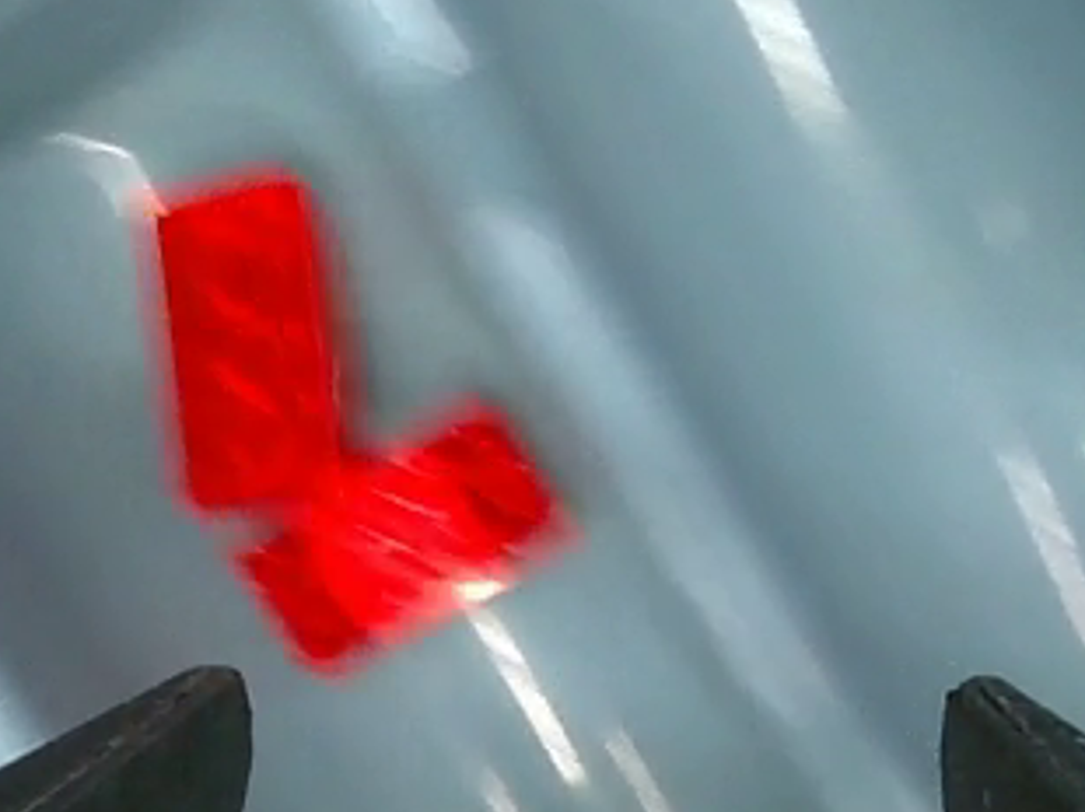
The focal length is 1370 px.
Query: Guess how far the small glossy red plastic brick near (246, 271) is from the lens. Round it. Spell it out.
Result: Ten inches
